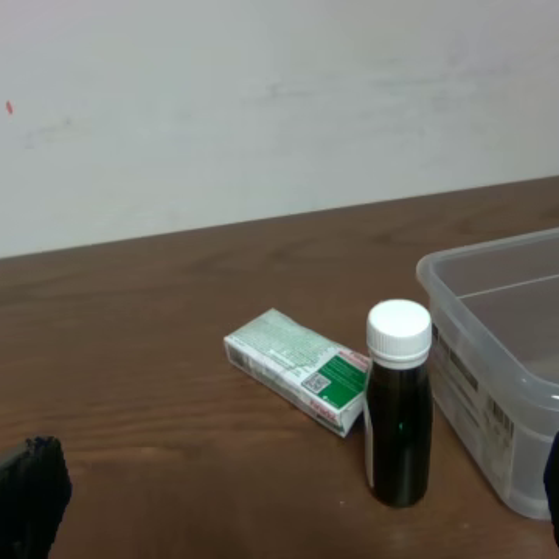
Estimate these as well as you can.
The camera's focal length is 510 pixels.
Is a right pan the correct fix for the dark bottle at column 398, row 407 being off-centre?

Yes

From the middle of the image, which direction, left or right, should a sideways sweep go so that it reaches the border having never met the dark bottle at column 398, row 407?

Left

